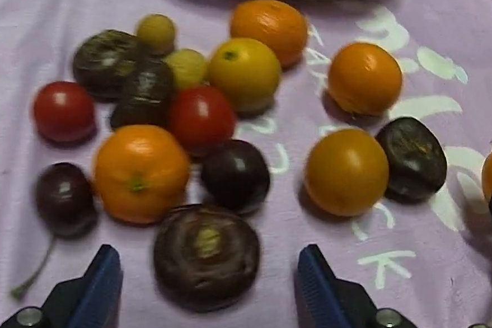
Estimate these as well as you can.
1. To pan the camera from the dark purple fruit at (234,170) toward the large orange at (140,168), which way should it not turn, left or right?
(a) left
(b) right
(b)
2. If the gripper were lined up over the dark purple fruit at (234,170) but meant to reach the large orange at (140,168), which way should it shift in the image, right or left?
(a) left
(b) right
(a)
